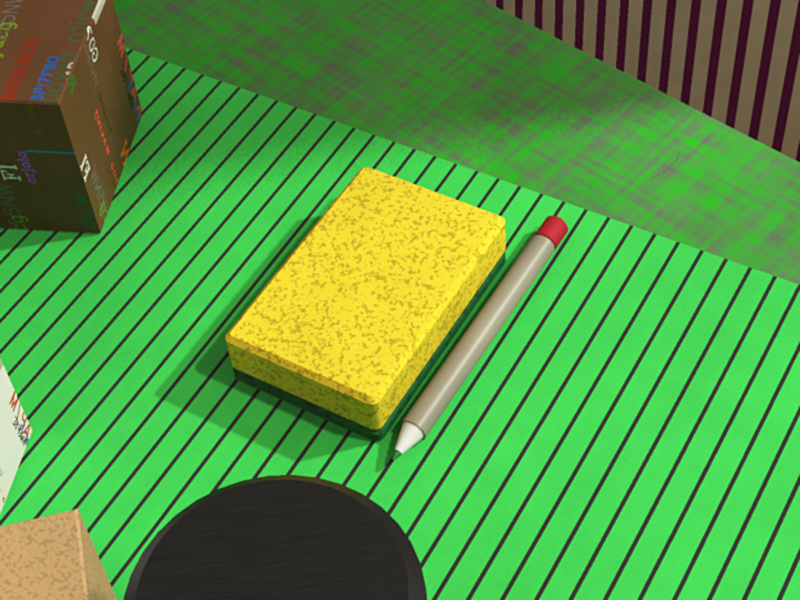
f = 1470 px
Question: Checking: how far is the pen seen at 479,335 from my camera right now (centimeters)?
Answer: 52.7 cm

Question: What's the depth of the sponge seen at 368,302 in this frame (centimeters)?
Answer: 52.0 cm

Question: Check: the spot at 19,191 nearer than 100 cm to camera?
Answer: yes

Question: distance from camera to the spot at 785,256 (centimeters)?
Answer: 55.5 cm

Question: Is the spot at 654,419 less than 100 cm out from the lens?
Answer: yes

